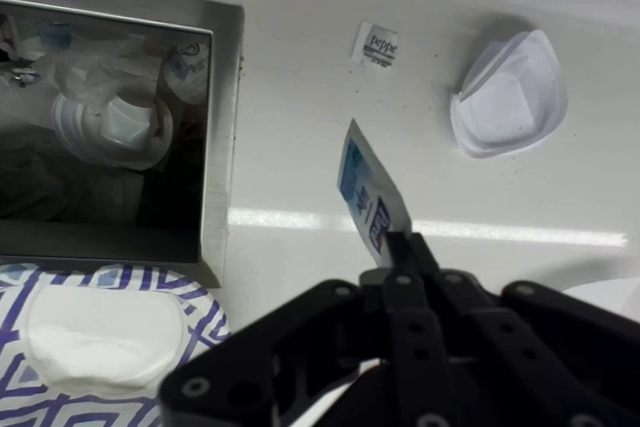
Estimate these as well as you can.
depth reading for the small packet at pixel (376,46): 29.1 cm
gripper opening for the small packet at pixel (376,46): 2.8 cm
